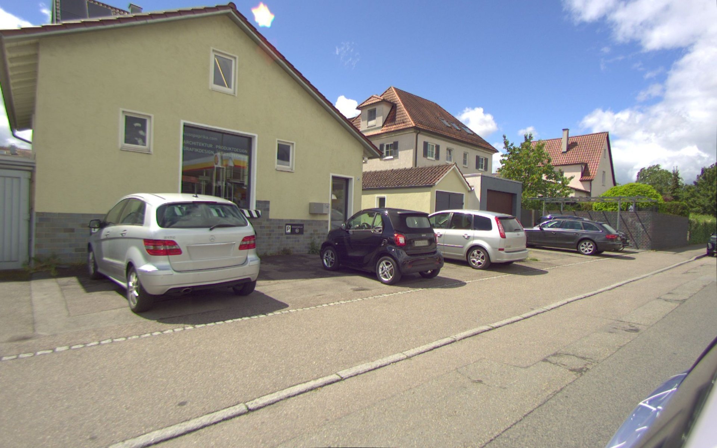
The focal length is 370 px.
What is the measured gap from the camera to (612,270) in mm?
11206

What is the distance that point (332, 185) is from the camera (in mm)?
14359

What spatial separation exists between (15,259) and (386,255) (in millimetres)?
7466

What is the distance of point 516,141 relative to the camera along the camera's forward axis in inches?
1077

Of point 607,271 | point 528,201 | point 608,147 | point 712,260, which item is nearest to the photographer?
point 607,271

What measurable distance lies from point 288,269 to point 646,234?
20.3 meters

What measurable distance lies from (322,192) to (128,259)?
756 cm

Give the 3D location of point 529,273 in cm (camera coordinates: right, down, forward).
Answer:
(464, 136, 981)

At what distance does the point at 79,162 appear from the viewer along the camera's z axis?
7.96m

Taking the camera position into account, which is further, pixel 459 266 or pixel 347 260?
pixel 459 266

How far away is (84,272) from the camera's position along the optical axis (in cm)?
738

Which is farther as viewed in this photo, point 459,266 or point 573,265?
point 573,265

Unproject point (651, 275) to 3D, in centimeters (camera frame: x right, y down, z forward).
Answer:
(878, 159, 1095)

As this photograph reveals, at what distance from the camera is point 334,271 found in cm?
877

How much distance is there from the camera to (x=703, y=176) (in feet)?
143

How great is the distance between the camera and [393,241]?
7.61 meters

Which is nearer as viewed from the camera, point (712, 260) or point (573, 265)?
point (573, 265)

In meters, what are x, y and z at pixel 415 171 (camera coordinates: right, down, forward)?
(3.00, -2.25, 18.18)

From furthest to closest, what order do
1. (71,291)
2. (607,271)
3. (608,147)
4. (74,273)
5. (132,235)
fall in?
(608,147)
(607,271)
(74,273)
(71,291)
(132,235)

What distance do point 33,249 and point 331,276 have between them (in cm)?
604

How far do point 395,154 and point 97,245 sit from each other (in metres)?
23.2

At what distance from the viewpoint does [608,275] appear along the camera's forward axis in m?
10.2

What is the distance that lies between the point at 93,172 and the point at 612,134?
4599cm
